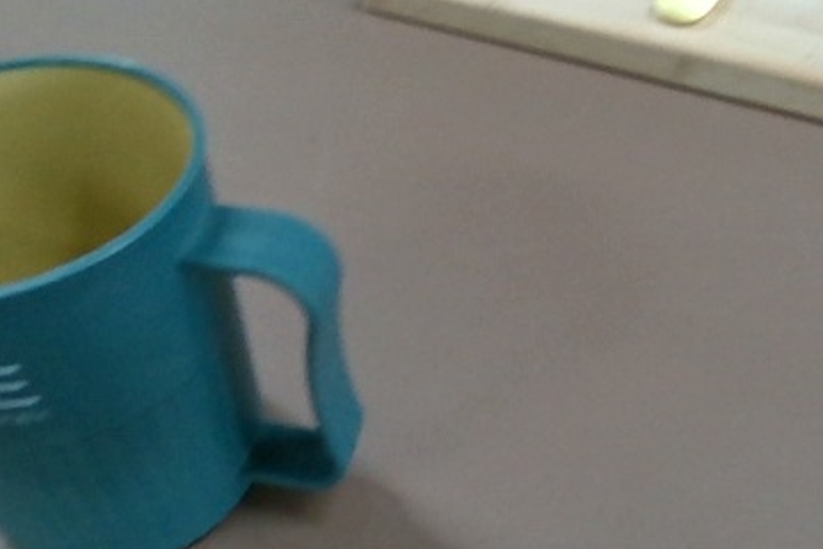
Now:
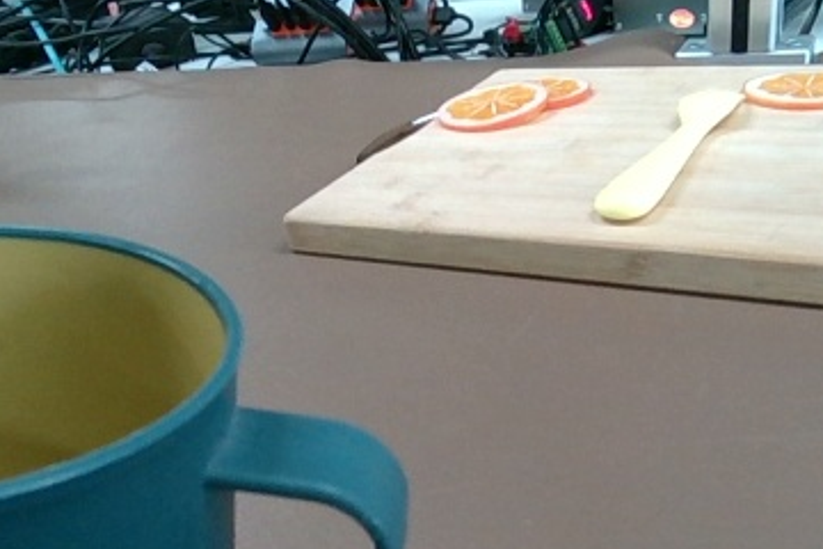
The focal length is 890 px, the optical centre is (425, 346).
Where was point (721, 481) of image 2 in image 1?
[730, 267]
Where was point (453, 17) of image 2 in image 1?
out of view
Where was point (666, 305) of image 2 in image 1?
[704, 108]
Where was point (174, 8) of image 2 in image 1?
out of view
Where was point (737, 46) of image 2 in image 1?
out of view
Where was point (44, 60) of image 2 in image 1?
out of view
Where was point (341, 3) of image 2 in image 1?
out of view
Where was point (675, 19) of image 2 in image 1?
out of view
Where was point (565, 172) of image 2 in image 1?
out of view
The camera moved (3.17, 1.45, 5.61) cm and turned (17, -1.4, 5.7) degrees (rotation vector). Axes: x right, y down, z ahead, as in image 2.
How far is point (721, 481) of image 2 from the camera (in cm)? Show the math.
Same point in image 1: (730, 267)
Lens distortion: small
With the camera's turn undone = (730, 267) rotated by (-17, 1.4, -5.7) degrees = (763, 502)
Shift in x = 763 - 721 = 42 px
Pixels from centre = 763 - 425 = 338 px
Depth = (focal length · move right - pixels from centre · move ahead) / shift = (890 · 3.17 - 338 · 5.61) / 42 = (2821.3 - 1896.18) / 42 = 925.12 / 42 = 22.0 cm
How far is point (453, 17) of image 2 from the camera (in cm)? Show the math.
Same point in image 1: out of view, so can't triangulate
Depth ≈ 79.6 cm
